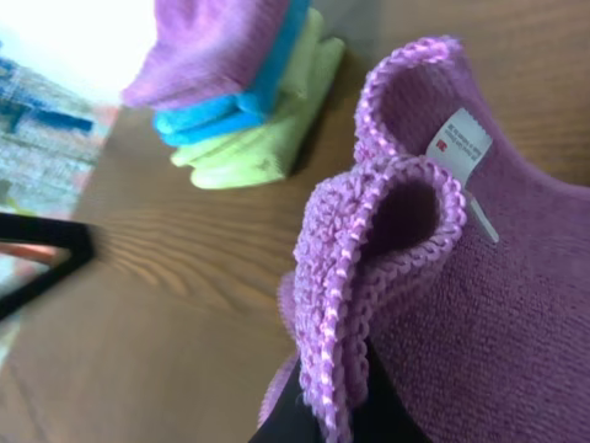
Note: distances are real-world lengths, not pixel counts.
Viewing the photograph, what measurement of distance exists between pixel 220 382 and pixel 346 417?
0.791 feet

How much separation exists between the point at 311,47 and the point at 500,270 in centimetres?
25.1

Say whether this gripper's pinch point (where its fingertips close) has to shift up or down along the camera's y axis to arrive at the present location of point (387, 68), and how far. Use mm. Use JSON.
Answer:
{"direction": "up", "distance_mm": 71}

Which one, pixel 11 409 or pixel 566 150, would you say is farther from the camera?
pixel 11 409

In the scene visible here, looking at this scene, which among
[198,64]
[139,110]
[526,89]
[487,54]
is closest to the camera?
[526,89]

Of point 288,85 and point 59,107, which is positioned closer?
point 288,85

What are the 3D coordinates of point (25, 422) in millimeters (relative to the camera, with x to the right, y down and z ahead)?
(-332, 249, 523)

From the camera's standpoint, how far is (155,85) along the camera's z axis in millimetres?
312

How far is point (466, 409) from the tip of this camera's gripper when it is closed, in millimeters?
42

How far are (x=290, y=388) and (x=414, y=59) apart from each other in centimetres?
7.8

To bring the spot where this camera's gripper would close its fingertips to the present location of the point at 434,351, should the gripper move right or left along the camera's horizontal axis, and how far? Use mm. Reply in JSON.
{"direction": "right", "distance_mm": 29}

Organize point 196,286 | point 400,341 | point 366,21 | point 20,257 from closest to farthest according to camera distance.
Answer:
point 400,341 → point 366,21 → point 196,286 → point 20,257

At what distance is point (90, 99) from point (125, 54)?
138 millimetres

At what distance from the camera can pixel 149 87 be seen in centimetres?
31.7

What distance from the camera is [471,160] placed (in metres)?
0.109

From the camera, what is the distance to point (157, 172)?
52.4 centimetres

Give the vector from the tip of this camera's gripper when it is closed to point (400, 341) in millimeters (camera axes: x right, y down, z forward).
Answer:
(18, -4, 5)

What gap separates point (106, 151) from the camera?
756 mm

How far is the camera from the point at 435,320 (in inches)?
4.14

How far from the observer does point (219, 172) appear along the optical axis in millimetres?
362

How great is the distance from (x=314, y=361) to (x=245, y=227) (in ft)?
0.871

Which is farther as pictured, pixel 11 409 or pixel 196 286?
pixel 11 409

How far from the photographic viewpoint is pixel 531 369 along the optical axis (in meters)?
0.112

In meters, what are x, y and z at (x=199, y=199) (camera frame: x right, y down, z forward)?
(-0.094, -0.022, 0.409)

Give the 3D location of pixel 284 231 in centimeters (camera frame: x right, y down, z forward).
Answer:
(-0.7, 0.8, 29.2)

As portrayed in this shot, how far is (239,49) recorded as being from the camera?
253mm

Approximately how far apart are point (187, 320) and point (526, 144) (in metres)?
0.282
